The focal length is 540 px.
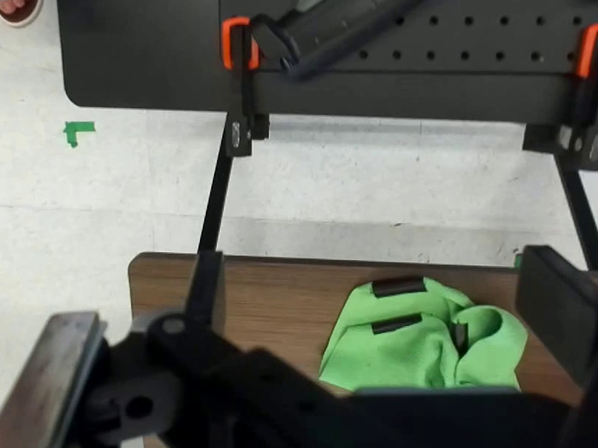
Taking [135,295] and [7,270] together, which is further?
[7,270]

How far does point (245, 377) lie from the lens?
91mm

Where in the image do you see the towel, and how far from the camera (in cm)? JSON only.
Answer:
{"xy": [401, 350], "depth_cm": 57.3}

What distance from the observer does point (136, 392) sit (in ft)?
0.36

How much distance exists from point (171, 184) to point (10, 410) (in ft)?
3.95

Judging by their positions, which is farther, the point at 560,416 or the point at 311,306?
the point at 311,306

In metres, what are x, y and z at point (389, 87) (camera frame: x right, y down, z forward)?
(0.072, -0.109, 0.432)

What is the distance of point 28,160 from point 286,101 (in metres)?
1.05

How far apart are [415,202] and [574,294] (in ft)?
3.56

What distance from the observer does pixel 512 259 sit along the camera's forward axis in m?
1.22

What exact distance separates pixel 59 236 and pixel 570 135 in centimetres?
122.5

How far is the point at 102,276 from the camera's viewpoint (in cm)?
136.1

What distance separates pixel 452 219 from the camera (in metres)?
1.20

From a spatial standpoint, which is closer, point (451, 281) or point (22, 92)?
point (451, 281)

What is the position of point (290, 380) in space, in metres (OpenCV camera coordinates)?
(-0.001, 0.026, 0.091)

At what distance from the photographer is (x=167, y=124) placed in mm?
1214

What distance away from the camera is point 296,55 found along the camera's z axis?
39.1 cm

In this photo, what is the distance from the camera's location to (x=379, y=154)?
1.17 m
